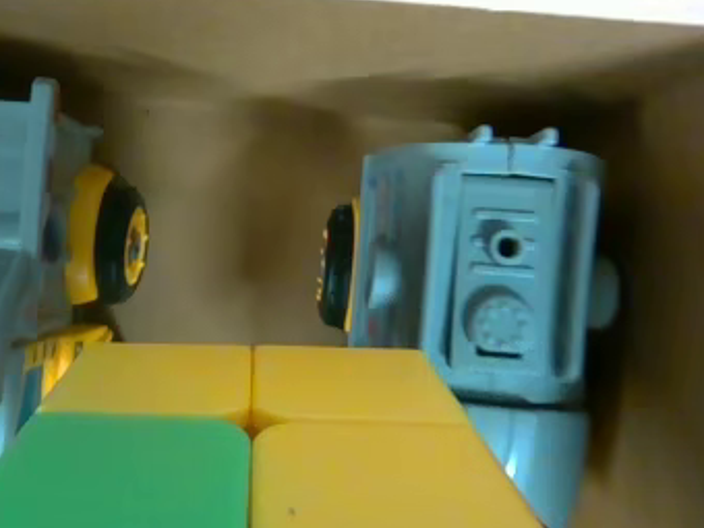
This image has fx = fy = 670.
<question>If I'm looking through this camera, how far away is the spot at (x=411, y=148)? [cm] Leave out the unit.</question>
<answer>14.2</answer>
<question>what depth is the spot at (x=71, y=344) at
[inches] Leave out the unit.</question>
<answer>6.0</answer>
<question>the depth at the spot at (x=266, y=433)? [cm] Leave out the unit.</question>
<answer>7.9</answer>
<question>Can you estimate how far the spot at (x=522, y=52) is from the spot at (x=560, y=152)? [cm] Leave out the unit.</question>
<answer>2.1</answer>
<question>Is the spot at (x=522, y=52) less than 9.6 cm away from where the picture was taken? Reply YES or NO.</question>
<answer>NO.</answer>
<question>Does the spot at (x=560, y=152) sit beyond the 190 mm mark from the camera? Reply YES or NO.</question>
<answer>NO.</answer>
